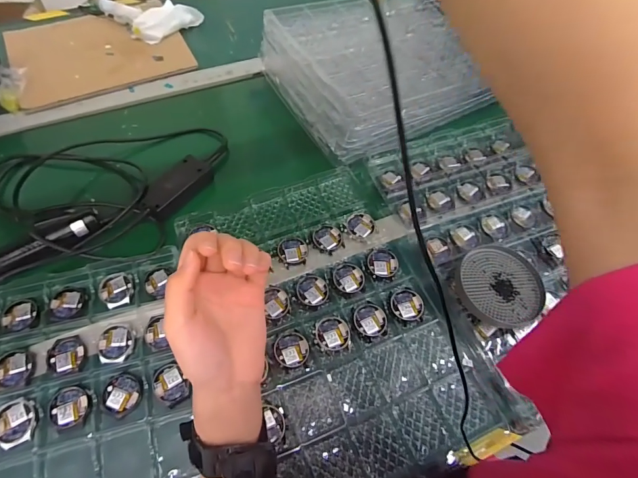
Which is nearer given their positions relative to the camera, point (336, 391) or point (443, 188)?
point (336, 391)

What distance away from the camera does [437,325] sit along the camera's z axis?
0.522 metres

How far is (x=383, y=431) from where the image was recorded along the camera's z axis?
446 millimetres

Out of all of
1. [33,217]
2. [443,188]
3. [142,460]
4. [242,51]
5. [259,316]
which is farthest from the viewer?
[242,51]

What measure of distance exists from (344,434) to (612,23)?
0.434 metres

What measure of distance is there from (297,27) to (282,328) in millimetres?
538

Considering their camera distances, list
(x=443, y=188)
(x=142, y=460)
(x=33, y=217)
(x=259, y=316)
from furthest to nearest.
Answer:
(x=443, y=188) > (x=33, y=217) > (x=142, y=460) > (x=259, y=316)

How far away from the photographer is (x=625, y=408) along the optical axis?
163 mm

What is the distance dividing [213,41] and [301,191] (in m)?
0.440

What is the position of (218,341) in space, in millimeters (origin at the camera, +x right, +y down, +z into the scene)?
(-71, 72, 252)

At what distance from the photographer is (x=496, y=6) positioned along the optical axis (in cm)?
16.3

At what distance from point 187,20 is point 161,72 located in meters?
0.160

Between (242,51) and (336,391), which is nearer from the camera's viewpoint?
(336,391)

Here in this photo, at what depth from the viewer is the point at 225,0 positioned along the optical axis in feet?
2.861

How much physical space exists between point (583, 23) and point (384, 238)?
17.20 inches

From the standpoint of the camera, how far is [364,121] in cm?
60.0

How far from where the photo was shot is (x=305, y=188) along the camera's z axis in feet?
2.022

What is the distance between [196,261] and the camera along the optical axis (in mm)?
246

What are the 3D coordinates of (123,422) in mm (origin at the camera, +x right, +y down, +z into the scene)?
(-230, 216, 412)

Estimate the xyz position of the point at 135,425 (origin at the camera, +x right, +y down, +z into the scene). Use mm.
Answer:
(-216, 219, 412)

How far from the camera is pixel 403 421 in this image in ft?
1.485

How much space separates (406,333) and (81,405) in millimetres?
419

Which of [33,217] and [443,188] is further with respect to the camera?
[443,188]
